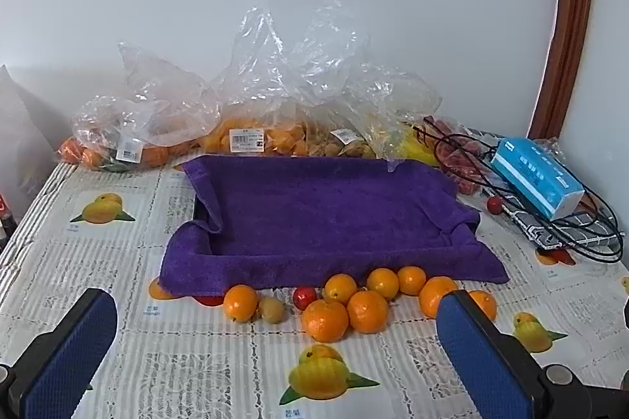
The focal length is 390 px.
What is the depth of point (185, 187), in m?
0.533
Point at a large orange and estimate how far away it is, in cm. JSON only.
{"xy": [436, 285], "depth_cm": 35.7}
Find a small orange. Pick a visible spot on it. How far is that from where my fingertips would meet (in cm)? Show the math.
Where the fingertips would meet: at (276, 282), depth: about 13.1 cm
Small orange: at (323, 320), depth: about 32.7 cm
Ahead = object depth - fingertip depth = 32.7 - 13.1 = 19.6 cm
Right of the fingertips: about 4.2 cm
Down from the fingertips: about 8.9 cm
Straight-line distance = sqrt(ahead^2 + right^2 + down^2) = sqrt(19.6^2 + 4.2^2 + 8.9^2) = 21.9 cm
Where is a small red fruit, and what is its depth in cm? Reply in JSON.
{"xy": [303, 297], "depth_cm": 36.2}
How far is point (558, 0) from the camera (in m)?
0.602
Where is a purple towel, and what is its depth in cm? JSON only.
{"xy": [278, 221], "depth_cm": 48.3}
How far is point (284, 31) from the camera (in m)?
0.475
